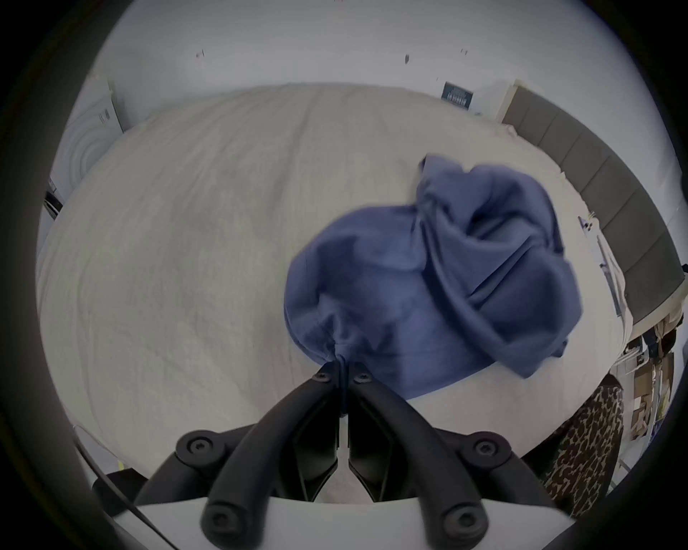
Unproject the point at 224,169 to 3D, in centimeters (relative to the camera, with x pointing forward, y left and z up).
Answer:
(20.8, 15.4, 13.7)

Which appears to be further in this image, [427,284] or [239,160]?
[239,160]

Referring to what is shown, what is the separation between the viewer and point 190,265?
0.474 feet

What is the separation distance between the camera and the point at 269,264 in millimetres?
154

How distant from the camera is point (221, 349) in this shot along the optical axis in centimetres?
12.0

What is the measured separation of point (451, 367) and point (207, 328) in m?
0.192

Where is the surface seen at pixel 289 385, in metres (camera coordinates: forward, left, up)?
(0.116, 0.036, -0.071)

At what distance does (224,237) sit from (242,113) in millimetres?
385

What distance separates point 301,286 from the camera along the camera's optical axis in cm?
14.7

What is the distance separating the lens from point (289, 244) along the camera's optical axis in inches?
6.51

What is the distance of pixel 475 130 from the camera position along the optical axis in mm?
430

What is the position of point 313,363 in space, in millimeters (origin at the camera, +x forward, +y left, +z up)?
(125, 20, -58)

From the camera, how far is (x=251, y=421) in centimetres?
10.1

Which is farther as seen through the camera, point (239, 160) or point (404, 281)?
point (239, 160)

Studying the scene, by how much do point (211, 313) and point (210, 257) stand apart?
0.166ft

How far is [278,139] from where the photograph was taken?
24.9 centimetres

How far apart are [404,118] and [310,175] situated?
33.4cm

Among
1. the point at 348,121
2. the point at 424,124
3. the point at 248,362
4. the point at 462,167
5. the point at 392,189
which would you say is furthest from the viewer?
the point at 424,124

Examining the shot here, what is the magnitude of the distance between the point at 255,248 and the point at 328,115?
33.2 cm

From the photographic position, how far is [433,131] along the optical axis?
343mm

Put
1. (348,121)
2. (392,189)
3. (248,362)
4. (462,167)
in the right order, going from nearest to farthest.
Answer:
(248,362)
(392,189)
(462,167)
(348,121)

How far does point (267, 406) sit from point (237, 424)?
2.6 cm
